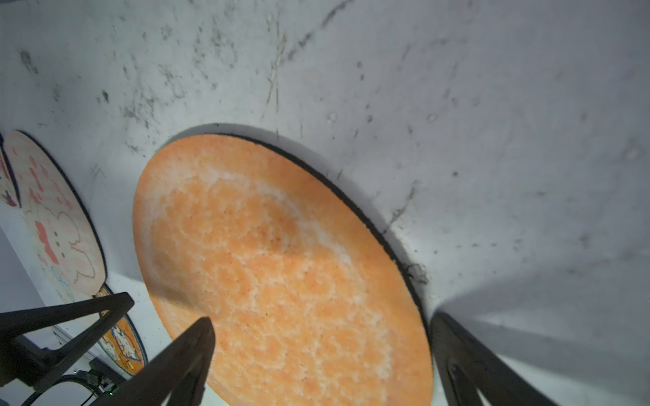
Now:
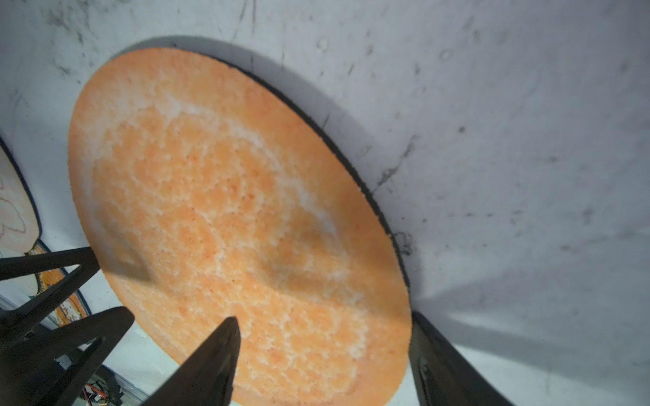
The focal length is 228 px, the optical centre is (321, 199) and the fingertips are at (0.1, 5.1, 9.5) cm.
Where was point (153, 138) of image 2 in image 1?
[197, 200]
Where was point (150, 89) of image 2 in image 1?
[194, 163]
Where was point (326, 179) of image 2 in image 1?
[337, 219]
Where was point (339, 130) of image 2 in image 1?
[351, 181]
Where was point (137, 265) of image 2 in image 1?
[185, 305]
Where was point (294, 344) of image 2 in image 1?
[326, 370]
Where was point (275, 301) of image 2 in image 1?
[305, 329]
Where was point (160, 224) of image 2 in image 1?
[204, 268]
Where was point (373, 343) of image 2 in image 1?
[397, 363]
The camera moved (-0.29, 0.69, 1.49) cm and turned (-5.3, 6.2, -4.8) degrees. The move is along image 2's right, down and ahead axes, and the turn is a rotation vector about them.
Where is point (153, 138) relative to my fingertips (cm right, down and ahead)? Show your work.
Match in image 1: (197, 200)
Lens distortion: small, but non-square pixels can throw off triangulation
Estimated depth ≈ 9.9 cm
Right of the camera ≈ -7.3 cm
Down from the camera ≈ -2.4 cm
Offset = (right, down, depth) − fingertips = (-7.3, -2.4, 9.9) − (0.1, 5.1, 9.5) = (-7.4, -7.5, 0.4) cm
Is that point where the fingertips would close? no
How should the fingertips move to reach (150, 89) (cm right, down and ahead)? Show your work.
Match in image 1: (194, 163)
Lens distortion: small, but non-square pixels can throw off triangulation
Estimated depth ≈ 9.0 cm
Right of the camera ≈ -6.8 cm
Down from the camera ≈ -4.1 cm
Offset = (right, down, depth) − fingertips = (-6.8, -4.1, 9.0) − (0.1, 5.1, 9.5) = (-6.9, -9.2, -0.5) cm
Is that point where the fingertips would close? no
